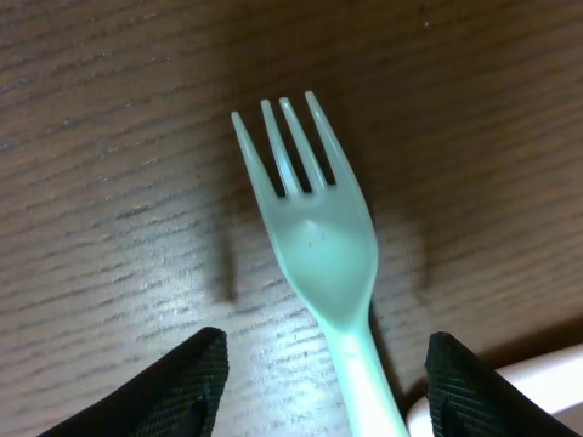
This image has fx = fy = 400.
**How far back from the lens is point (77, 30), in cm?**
approximately 9 cm

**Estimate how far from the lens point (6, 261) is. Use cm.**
approximately 11 cm

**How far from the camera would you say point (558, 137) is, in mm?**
approximately 92 mm

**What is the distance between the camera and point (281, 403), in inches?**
approximately 5 in

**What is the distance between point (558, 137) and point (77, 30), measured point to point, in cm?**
approximately 11 cm

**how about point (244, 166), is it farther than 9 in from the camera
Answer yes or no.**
no

